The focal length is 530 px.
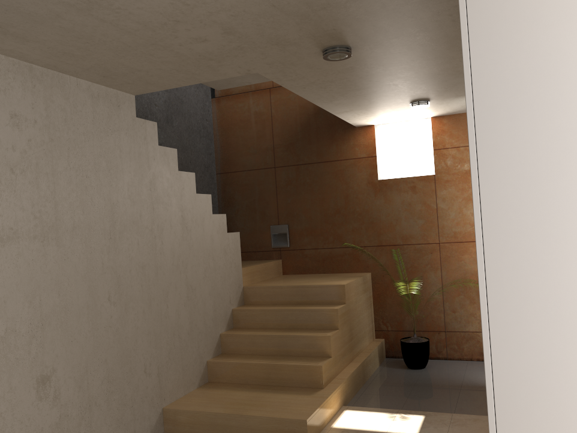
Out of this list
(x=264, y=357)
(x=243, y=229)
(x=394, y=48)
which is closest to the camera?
(x=394, y=48)

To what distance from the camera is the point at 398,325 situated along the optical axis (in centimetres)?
569

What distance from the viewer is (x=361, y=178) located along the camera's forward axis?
5825mm

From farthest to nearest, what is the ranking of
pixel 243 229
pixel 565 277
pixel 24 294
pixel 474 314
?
1. pixel 243 229
2. pixel 474 314
3. pixel 24 294
4. pixel 565 277

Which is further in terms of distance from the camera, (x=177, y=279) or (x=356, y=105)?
(x=356, y=105)

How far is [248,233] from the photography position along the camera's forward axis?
637 cm

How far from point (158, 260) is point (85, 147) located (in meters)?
1.05

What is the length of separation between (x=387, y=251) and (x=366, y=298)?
0.57 meters

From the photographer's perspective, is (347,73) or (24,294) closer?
(24,294)

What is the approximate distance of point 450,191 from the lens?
5.47m

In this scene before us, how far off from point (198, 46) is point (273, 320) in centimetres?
273

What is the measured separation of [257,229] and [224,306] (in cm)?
158

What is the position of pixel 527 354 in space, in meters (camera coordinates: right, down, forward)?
(0.70, 0.40, 1.55)

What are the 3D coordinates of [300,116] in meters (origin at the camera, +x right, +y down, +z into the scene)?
(0.13, -1.14, 6.10)

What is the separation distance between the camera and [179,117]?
587 cm

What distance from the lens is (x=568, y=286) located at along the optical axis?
1507 millimetres

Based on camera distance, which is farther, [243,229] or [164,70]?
[243,229]

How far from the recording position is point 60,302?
124 inches

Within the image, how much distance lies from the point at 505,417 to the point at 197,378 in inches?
128

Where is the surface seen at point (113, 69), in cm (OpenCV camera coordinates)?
(-108, -90, 328)

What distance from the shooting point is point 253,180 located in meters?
6.33

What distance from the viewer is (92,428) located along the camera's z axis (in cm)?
332

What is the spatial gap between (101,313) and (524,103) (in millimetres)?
2858
